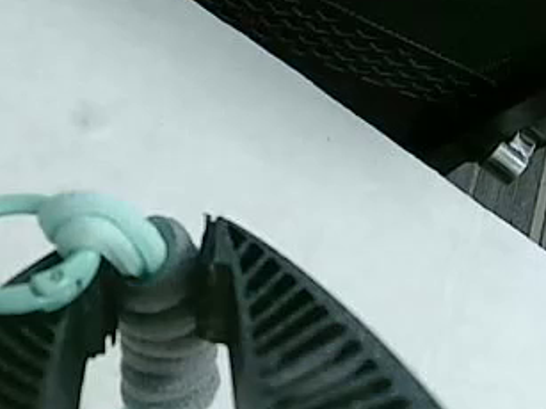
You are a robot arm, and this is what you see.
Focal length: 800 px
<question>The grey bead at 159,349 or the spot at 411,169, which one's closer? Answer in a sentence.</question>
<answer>In the depth comparison of the spot at 411,169 and the grey bead at 159,349, the closer one is the grey bead at 159,349.</answer>
